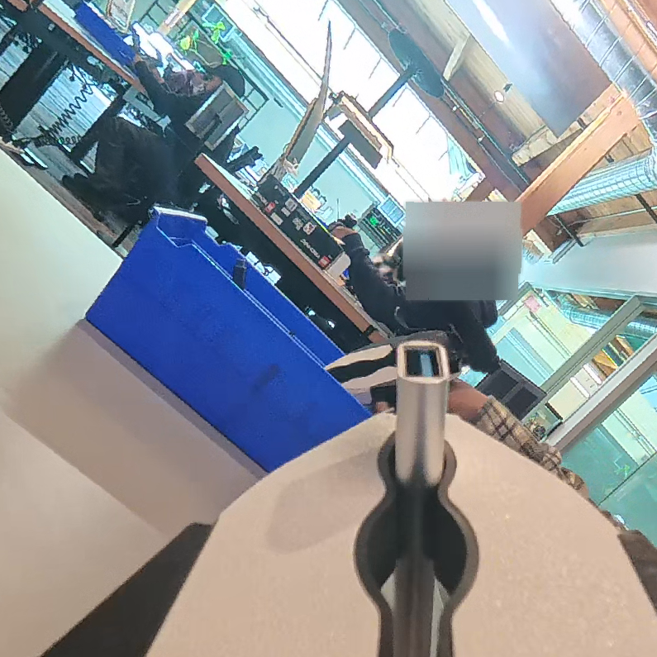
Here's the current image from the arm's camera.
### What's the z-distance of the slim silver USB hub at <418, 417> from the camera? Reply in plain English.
10.3 centimeters, roughly.

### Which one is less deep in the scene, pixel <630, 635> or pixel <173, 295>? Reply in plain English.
Pixel <630, 635>, by the look of it.

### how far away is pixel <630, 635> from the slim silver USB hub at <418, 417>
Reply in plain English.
Close to 4.6 centimeters.

